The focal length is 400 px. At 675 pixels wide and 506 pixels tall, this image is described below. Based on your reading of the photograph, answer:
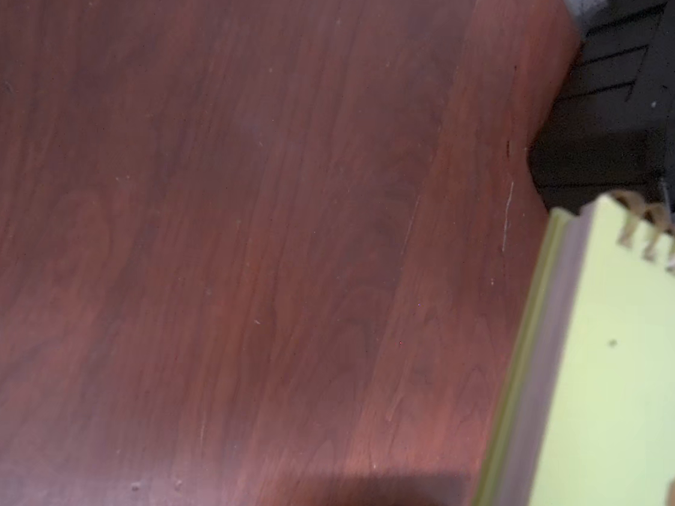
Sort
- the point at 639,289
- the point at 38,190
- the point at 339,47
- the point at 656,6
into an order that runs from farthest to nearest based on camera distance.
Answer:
1. the point at 656,6
2. the point at 339,47
3. the point at 38,190
4. the point at 639,289

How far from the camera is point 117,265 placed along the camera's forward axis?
0.160m

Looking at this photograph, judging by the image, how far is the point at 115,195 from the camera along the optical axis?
15.9cm

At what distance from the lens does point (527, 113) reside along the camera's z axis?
12.40 inches

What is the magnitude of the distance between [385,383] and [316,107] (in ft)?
0.501

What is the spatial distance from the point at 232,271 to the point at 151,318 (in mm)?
36

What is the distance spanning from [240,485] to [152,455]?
45 mm

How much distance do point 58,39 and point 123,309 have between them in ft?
0.281

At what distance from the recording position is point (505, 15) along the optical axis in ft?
0.944

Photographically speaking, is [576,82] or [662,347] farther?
[576,82]

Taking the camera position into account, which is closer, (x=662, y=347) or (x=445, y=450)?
(x=662, y=347)

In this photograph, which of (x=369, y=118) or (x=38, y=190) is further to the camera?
(x=369, y=118)

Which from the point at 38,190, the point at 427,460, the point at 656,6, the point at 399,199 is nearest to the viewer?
the point at 38,190

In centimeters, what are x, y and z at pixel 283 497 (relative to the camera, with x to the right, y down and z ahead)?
(-2.7, 12.0, 20.7)

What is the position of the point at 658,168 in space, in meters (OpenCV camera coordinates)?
(0.202, -0.050, 0.234)

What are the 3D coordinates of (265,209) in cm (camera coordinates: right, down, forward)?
(-3.2, -1.8, 19.2)

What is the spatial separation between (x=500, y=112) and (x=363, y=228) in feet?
0.497

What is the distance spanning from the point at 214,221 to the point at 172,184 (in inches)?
0.80

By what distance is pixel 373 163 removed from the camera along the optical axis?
0.227 metres

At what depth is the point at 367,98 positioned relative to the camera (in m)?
0.221

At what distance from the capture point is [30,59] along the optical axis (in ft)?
0.472

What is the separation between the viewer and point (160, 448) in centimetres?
17.2

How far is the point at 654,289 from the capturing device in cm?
9.3
